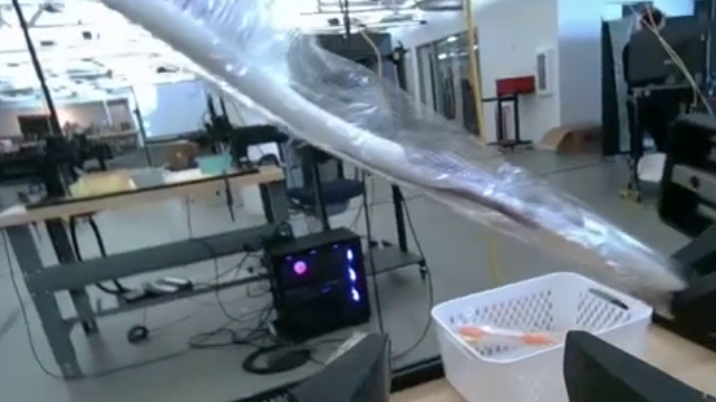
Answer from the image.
Q1. To aim straight at the wrapper located at (473, 178), how far up or down in the gripper's frame should the gripper travel? Use centimetres. Just the number. Count down as positive.
A1. -3.5

Q2. Give the along-axis distance from the fingertip plane to the wrapper located at (473, 178). Use centimetres. Just the number.
A2. 1.3

